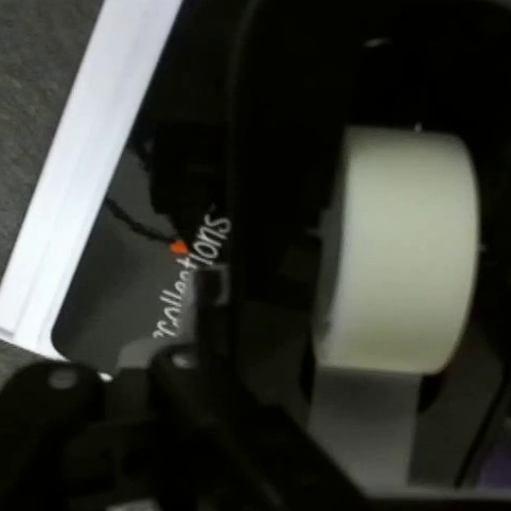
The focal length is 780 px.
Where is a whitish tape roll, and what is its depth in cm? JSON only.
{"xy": [400, 224], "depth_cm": 13.2}
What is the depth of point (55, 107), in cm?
21.1
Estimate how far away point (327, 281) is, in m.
0.142
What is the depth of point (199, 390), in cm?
11.3
